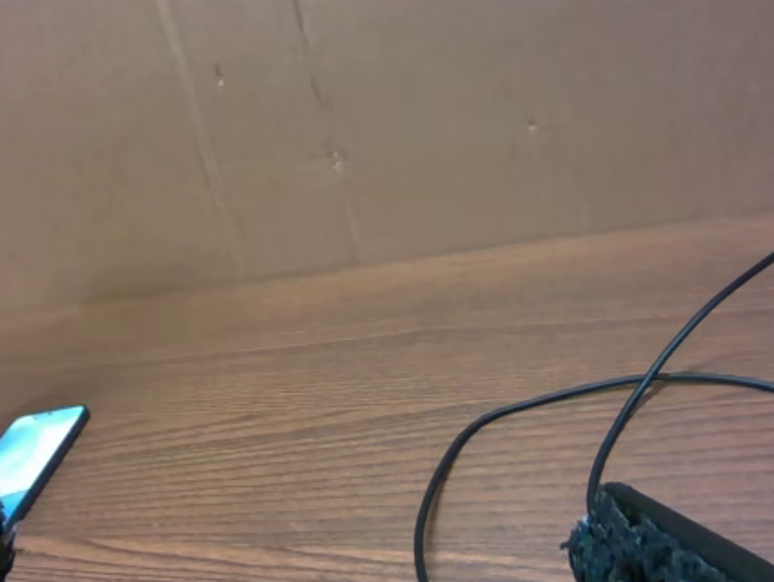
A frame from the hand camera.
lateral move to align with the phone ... left 0.227 m
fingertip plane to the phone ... 0.296 m
